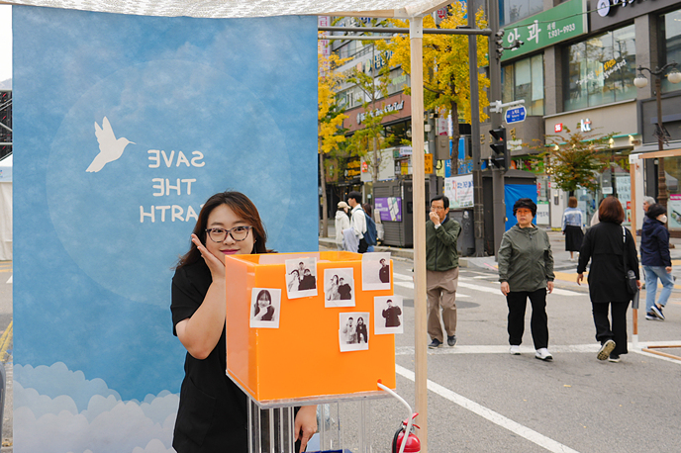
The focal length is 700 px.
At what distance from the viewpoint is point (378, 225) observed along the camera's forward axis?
977 inches

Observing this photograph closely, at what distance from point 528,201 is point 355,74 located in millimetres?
16602

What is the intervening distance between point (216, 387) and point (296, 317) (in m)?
0.68

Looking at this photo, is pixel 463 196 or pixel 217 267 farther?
pixel 463 196

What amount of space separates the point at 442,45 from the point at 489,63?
3.60 meters

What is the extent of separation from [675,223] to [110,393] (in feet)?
79.7

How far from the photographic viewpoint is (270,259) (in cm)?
246

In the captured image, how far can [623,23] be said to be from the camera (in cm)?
3023

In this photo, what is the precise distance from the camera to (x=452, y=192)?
706 inches

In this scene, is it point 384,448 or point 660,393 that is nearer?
point 384,448

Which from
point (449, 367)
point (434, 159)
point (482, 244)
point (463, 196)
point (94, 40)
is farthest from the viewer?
point (434, 159)

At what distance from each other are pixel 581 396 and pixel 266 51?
4969 millimetres

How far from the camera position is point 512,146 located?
3769cm

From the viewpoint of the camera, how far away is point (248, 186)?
13.6ft

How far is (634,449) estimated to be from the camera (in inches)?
231

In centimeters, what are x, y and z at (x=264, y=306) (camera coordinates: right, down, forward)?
(-23, 23, 209)

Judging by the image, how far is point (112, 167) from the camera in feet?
12.7

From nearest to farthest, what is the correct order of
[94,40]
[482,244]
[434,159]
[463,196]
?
[94,40]
[463,196]
[482,244]
[434,159]

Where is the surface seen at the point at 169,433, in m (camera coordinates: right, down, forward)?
(-0.98, 1.18, 4.05)

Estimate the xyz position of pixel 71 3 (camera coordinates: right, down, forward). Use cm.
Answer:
(-152, -127, 376)

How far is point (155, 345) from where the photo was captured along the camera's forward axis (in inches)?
158

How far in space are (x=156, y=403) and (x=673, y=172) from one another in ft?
94.7

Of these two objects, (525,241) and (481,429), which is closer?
(481,429)
